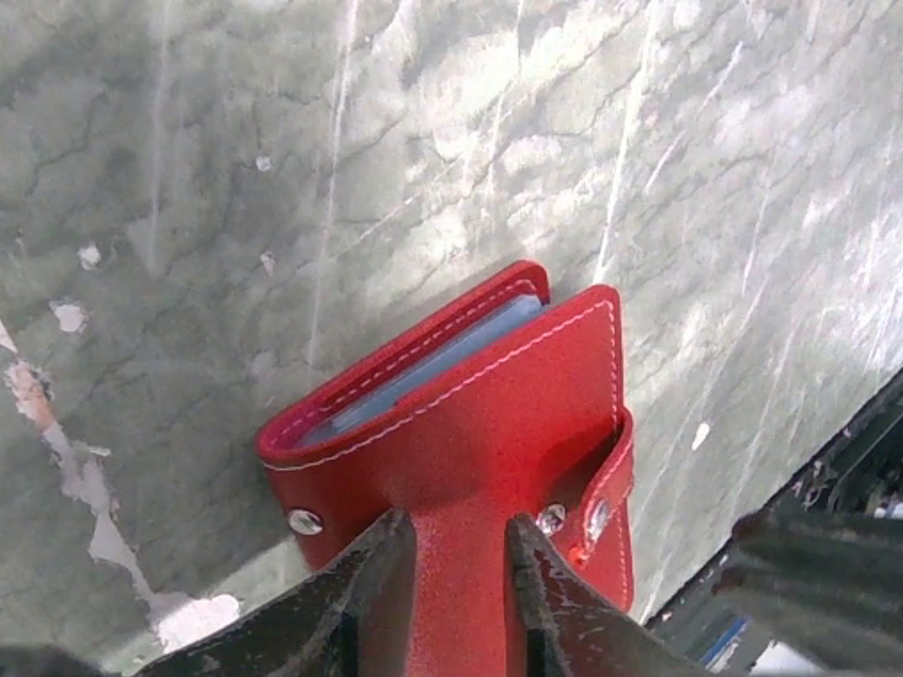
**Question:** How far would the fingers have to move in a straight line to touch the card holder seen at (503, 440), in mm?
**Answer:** Distance is 19mm.

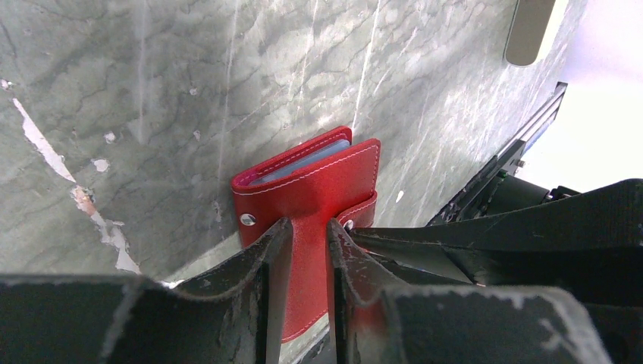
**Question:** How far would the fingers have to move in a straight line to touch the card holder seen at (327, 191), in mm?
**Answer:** Distance is 18mm.

